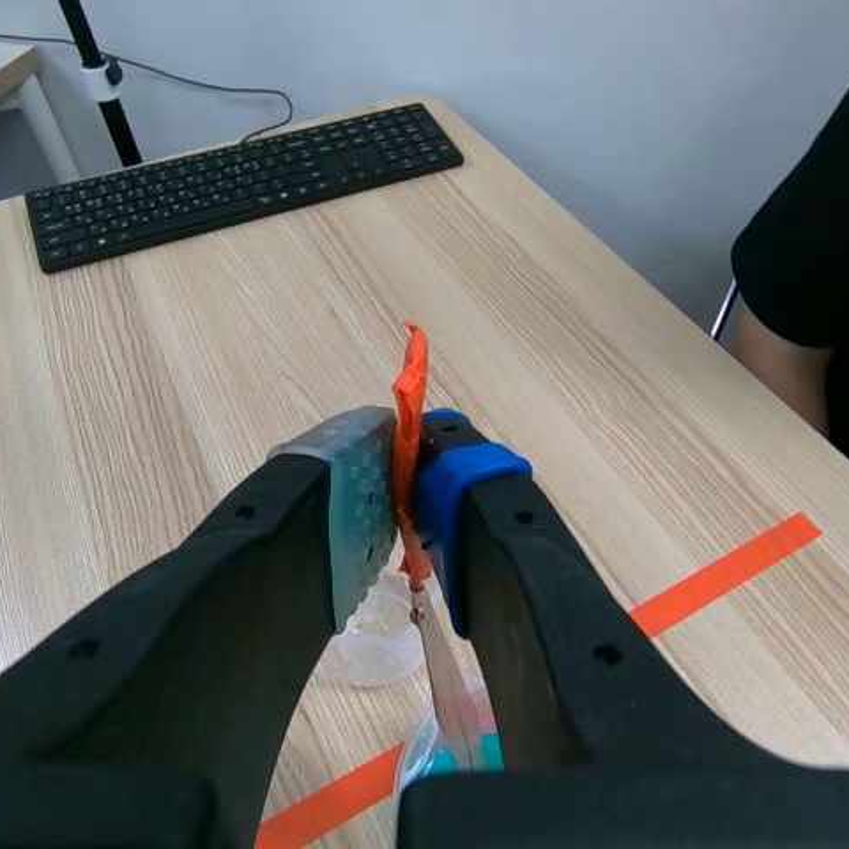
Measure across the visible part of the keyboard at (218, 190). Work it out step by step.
Real span ≈ 42.2 cm
Edge pixels: (33, 234), (447, 136)
Apparent span = √((447 − 33)² + (234 − 136)²) = 425 px
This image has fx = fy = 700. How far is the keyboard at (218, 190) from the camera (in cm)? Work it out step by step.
Depth = focal length × real span ÷ apparent span = 700 × 42.2 ÷ 425 = 69.5 cm
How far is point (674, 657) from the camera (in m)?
0.408
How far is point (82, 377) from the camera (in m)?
0.542
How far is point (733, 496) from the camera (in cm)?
48.1
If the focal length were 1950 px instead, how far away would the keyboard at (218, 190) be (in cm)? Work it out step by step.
Depth = focal length × real span ÷ apparent span = 1950 × 42.2 ÷ 425 = 193.6 cm
